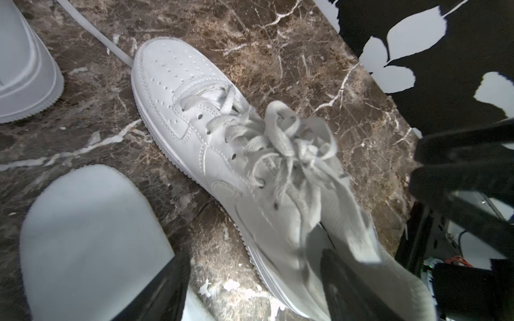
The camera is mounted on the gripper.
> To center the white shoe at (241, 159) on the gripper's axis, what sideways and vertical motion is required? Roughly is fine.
Left by 1 centimeter, up by 3 centimeters
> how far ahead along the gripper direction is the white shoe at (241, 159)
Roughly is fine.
About 5 centimeters
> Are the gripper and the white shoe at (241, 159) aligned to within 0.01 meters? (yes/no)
No
